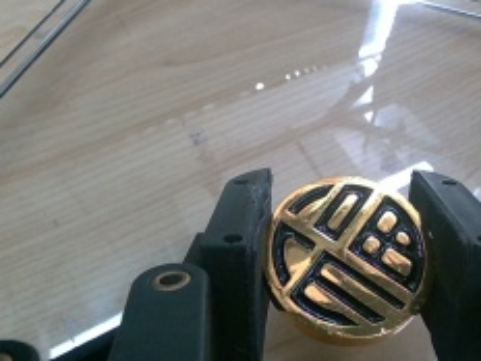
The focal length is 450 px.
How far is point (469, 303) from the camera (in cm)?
7.5
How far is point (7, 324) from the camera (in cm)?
12.1
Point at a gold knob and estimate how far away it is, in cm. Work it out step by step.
Location: (347, 260)
Edge pixels: (347, 177), (347, 339)
Apparent size = 339 - 177 = 162 px
Physical size ≈ 3.4 cm
Distance from the camera = focal length * physical size / apparent size = 450 * 3.4 / 162 = 9.4 cm
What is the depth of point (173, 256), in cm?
13.0
